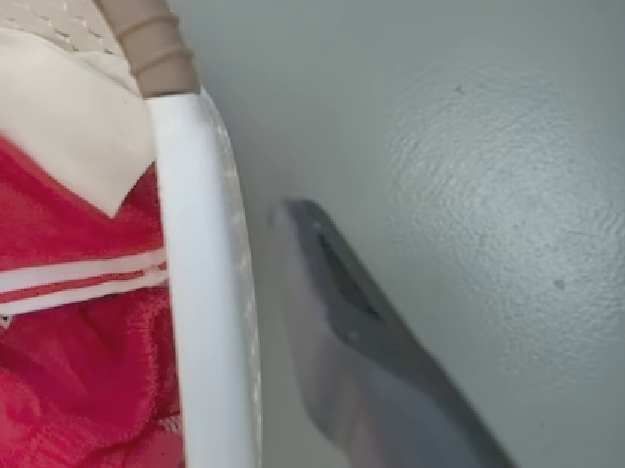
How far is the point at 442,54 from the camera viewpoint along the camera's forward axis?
0.817ft

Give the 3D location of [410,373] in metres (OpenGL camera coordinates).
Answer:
(0.010, -0.014, -0.084)

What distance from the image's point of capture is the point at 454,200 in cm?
25.4

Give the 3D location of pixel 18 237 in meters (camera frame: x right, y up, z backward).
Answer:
(-0.088, -0.002, -0.212)

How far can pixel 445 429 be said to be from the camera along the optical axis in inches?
3.10

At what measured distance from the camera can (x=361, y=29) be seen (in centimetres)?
24.9

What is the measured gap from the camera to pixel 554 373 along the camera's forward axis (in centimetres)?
25.8

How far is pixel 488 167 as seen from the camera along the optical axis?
0.826 feet

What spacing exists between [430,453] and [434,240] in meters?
0.181

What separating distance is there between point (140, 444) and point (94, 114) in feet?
0.338

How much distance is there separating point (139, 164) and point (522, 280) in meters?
0.124

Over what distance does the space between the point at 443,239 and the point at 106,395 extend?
118 mm

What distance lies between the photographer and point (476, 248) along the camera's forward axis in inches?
10.04

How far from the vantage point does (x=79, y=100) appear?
0.732ft

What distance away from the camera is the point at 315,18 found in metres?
0.250

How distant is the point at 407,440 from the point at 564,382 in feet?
0.631

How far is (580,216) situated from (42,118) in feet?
0.550

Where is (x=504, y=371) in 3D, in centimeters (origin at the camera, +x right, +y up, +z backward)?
(5.8, -4.2, -25.9)
